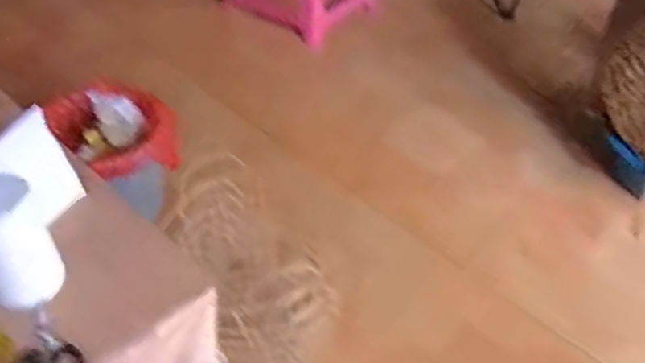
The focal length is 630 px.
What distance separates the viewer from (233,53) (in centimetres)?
185.4

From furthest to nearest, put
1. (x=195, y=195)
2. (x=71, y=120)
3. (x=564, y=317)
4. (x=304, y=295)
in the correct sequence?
(x=71, y=120)
(x=564, y=317)
(x=195, y=195)
(x=304, y=295)

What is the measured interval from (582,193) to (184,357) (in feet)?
3.404

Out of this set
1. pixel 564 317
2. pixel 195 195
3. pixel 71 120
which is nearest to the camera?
pixel 195 195

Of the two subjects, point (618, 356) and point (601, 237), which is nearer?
point (618, 356)

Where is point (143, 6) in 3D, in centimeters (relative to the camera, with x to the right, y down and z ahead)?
(-54.7, -53.6, 201.3)

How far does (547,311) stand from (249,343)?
63.6 cm

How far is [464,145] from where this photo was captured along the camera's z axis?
5.033ft

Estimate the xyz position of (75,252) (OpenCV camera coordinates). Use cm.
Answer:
(-33.5, 9.8, 87.7)

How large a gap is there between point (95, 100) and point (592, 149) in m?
1.119

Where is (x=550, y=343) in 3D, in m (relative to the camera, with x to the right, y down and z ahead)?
(0.405, 0.287, 1.072)

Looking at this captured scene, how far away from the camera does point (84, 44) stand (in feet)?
6.543

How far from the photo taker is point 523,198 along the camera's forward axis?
141.8cm

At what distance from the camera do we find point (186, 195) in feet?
3.155

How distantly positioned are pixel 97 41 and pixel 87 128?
2.777ft

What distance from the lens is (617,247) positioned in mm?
1269

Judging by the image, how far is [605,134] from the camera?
143.9 cm

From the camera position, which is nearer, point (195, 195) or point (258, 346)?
point (258, 346)

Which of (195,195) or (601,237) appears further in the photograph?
(601,237)

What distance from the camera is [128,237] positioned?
35.52 inches

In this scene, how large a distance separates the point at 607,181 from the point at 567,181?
9.0cm

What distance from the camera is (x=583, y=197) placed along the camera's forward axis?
138.7 centimetres

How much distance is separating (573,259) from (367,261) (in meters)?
0.436
